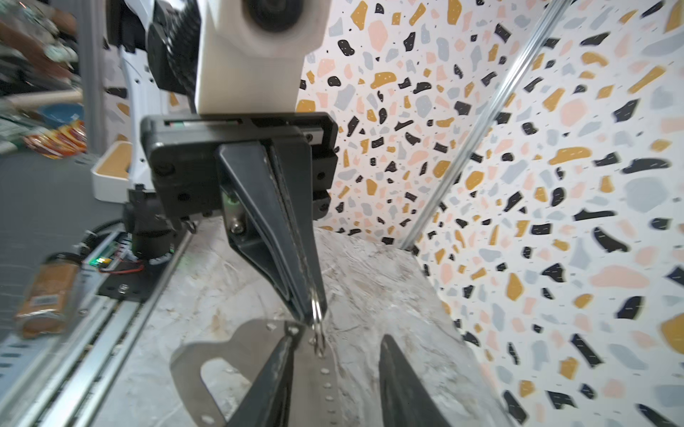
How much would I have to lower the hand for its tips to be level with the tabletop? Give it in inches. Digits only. 13.0
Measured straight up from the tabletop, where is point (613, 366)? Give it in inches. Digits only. 8.3
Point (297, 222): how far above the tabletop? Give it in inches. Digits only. 14.0
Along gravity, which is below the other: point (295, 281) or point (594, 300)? point (594, 300)
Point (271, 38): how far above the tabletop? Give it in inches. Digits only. 16.2
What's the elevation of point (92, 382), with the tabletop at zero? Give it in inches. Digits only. 0.0
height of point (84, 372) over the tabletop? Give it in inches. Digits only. 0.0
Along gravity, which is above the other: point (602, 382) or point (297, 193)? point (297, 193)
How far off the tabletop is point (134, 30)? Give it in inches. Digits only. 13.7
